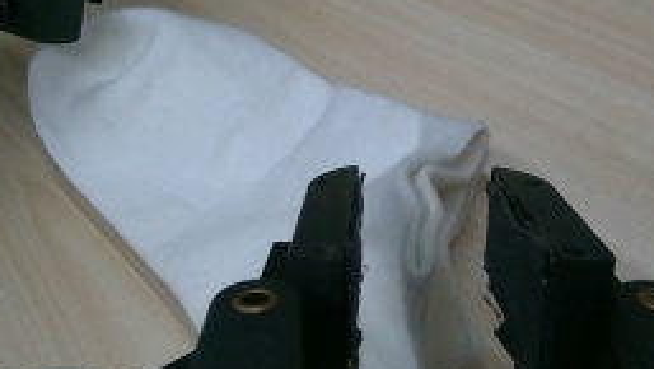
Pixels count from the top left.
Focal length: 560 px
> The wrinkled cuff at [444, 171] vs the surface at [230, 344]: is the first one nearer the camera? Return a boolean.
False
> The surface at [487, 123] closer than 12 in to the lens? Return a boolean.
True
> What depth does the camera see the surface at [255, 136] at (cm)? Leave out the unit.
17.8
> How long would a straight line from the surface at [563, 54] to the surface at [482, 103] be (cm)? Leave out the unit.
3.0
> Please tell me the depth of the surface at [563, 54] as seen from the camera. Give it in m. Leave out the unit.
0.166
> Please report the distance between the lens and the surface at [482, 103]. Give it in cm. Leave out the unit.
16.6
